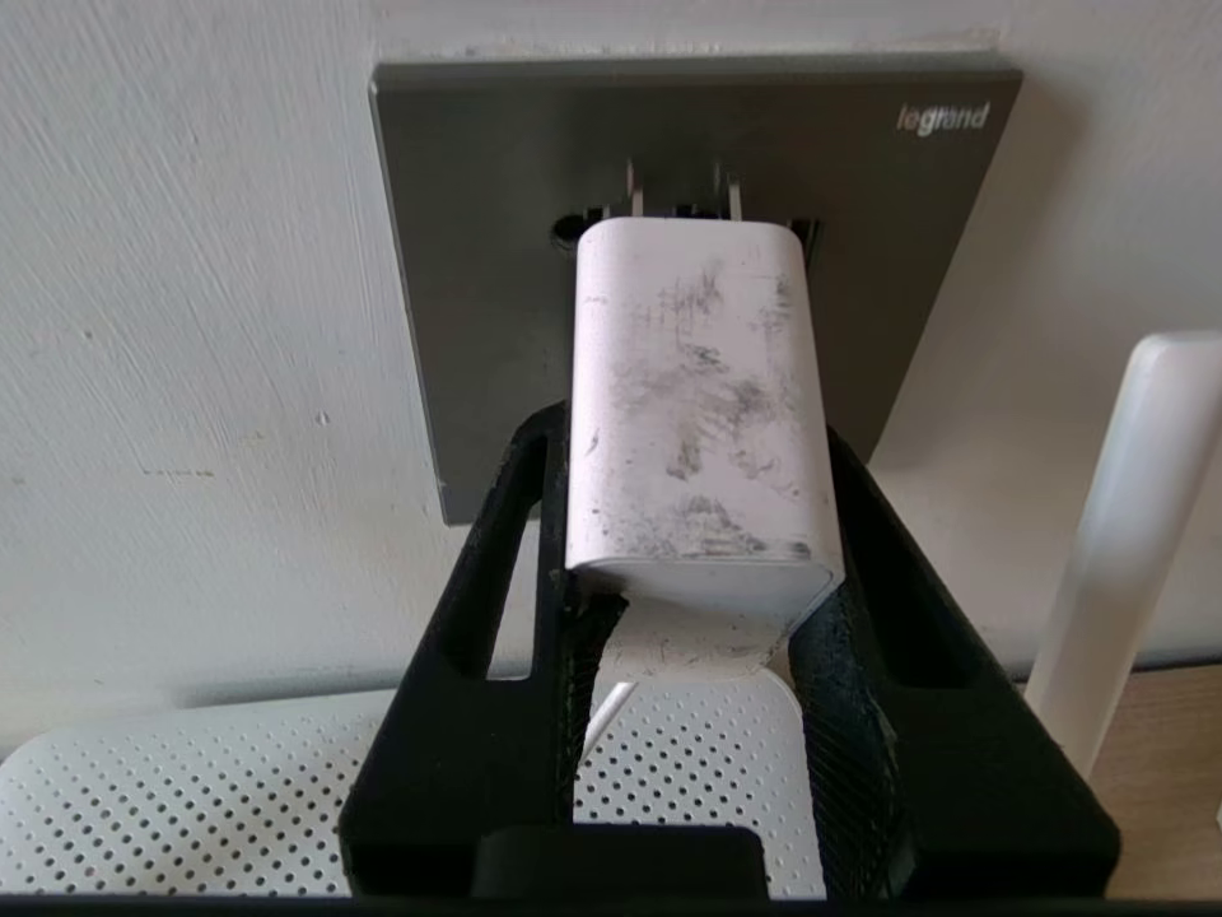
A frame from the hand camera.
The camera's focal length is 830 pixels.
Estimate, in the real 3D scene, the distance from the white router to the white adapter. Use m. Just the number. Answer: 0.180
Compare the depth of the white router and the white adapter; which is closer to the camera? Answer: white adapter
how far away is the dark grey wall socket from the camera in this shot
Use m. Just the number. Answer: 0.125
